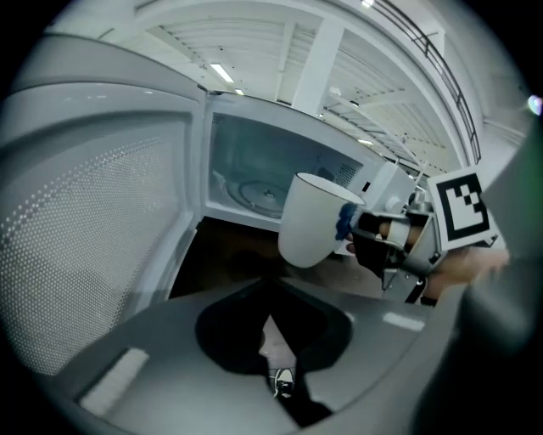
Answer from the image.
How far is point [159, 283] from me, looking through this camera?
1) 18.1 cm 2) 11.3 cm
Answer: 2) 11.3 cm
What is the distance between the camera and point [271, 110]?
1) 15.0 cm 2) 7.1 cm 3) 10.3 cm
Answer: 1) 15.0 cm
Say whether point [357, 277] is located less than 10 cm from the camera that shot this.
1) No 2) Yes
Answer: 1) No
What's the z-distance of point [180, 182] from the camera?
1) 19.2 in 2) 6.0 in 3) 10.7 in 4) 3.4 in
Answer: 2) 6.0 in
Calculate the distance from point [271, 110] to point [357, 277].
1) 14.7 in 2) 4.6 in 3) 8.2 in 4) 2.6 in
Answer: 1) 14.7 in
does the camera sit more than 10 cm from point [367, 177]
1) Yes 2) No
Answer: 1) Yes
